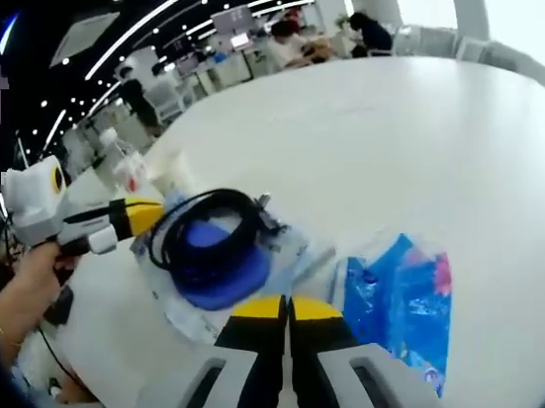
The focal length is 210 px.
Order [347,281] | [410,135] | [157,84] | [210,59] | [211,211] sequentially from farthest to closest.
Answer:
[210,59] > [157,84] > [410,135] > [211,211] > [347,281]

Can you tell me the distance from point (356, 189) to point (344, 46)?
2.727 m

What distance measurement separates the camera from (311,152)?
30.9 centimetres

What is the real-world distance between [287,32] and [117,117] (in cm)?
411.0

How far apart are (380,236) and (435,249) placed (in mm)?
59

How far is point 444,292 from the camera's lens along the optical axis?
0.376ft

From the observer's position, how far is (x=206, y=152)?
1.444 feet

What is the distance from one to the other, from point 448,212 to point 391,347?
156 millimetres

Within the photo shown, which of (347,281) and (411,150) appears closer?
(347,281)

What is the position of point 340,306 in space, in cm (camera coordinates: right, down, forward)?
(5.4, 8.4, 14.9)

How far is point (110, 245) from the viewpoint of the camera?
15.5 centimetres

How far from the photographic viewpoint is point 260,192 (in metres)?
0.283

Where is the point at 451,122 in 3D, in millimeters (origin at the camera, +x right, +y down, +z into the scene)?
(323, -152, 255)

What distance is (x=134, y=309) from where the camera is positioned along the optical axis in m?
0.211

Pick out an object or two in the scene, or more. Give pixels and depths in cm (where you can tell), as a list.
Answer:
- bottle (128, 168): 27.4 cm
- cable coil (207, 238)
- blue printed packet (400, 302): 11.0 cm

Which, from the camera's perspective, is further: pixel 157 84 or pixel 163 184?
pixel 157 84

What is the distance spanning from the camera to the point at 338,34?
196.8 centimetres

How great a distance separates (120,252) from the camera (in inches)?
12.06
